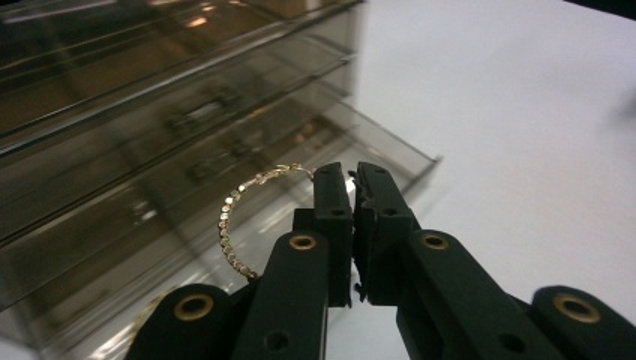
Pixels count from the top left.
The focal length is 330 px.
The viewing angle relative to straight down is 40 deg.
